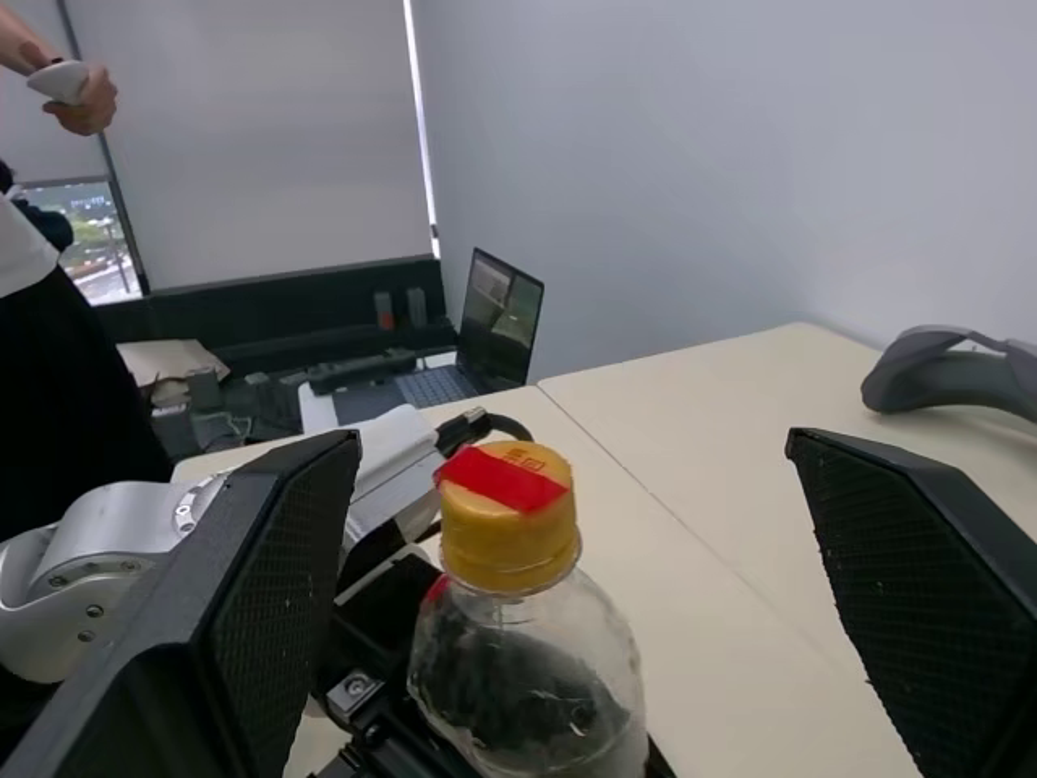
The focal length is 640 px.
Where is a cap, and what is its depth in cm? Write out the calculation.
Position in the image: (509, 506)
Endpoints: (443, 518), (575, 515)
Size in the image = √((575 − 443)² + (518 − 515)²) = 132 px
Physical size ≈ 2.6 cm
Depth = focal length × physical size ÷ size in the image = 640 × 2.6 ÷ 132 = 12.6 cm
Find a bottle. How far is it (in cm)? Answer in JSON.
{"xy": [491, 647], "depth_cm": 13.6}
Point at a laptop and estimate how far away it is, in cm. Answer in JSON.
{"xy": [506, 295], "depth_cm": 92.2}
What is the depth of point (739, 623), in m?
0.381
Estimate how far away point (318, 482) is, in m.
0.084
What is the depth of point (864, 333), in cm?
73.6
